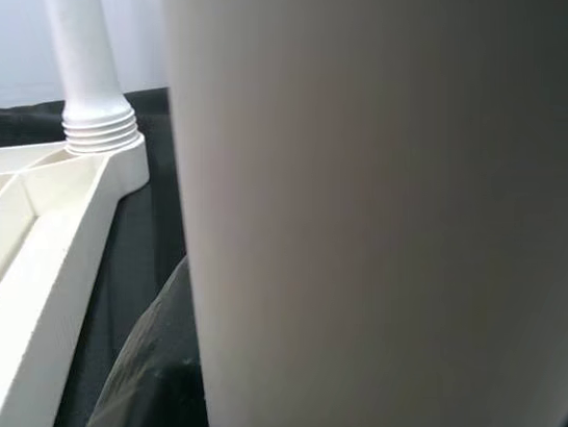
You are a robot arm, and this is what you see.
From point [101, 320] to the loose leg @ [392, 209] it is 21.1 centimetres.
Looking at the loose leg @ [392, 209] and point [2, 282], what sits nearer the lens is the loose leg @ [392, 209].
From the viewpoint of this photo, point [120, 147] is 31.9 centimetres away.
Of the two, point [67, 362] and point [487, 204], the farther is point [67, 362].
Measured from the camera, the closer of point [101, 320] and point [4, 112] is point [101, 320].
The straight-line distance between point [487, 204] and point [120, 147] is 31.3 centimetres.
